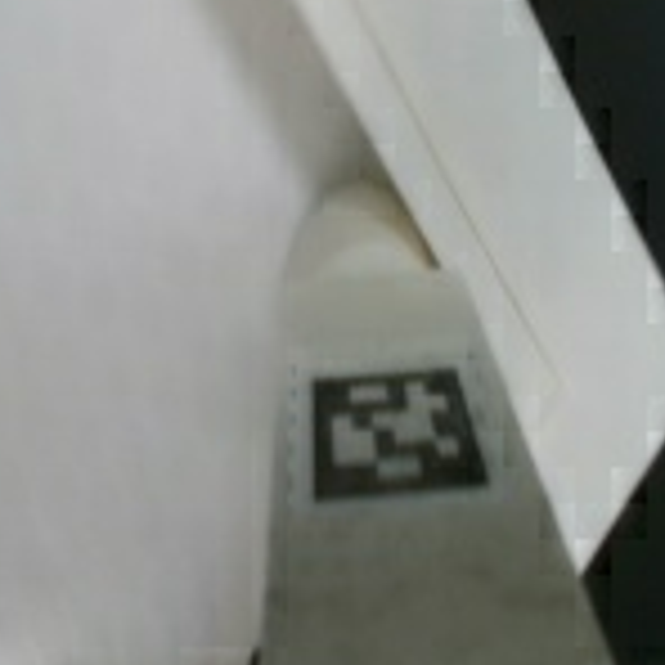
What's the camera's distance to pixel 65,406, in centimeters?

15.3 cm

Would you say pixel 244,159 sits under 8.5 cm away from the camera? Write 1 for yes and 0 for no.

0

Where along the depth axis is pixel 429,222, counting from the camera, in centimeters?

12.3 cm

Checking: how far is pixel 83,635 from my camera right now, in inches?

6.4 in

